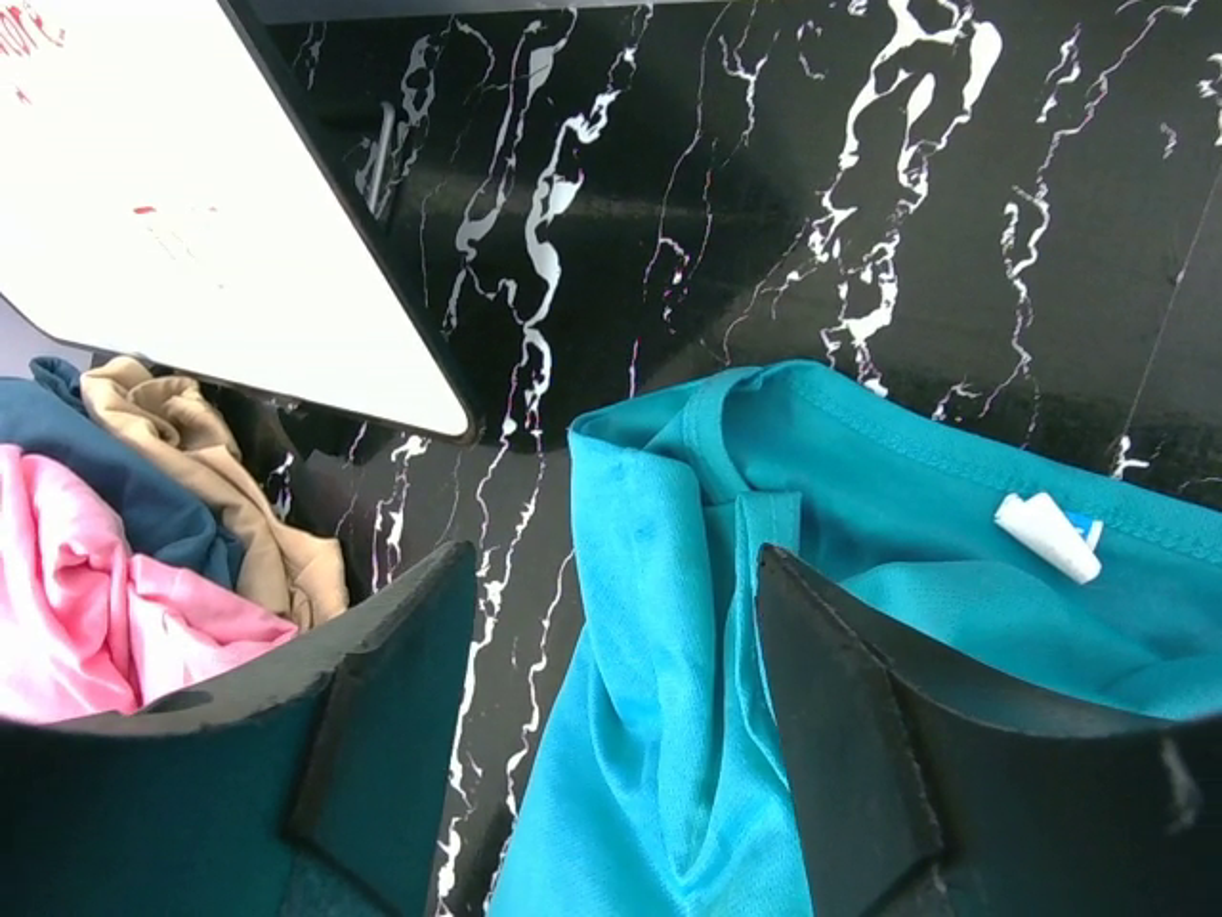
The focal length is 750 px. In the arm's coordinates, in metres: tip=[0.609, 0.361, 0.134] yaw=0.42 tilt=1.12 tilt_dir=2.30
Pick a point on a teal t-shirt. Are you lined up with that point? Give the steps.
Teal t-shirt: at (655, 810)
Spot straight below the gripper: (798, 571)
Error right in the picture: about -0.044 m
Error up in the picture: about -0.077 m
Picture right, in the arm's axes = (cos(yaw), sin(yaw)) = (cos(0.42), sin(0.42)) = (0.913, 0.408)
Picture up, in the arm's axes = (-sin(yaw), cos(yaw)) = (-0.408, 0.913)
Move = error right * picture right + error up * picture up = -0.044 * (0.913, 0.408) + (-0.077) * (-0.408, 0.913) = (-0.009, -0.088) m
Goal = tip + move = (0.609, 0.361) + (-0.009, -0.088) = (0.600, 0.273) m
Distance to move = sqrt((-0.009)^2 + (-0.088)^2) = 0.088 m
Lined up (within 0.02 m)? 0.088 >= 0.02, so no
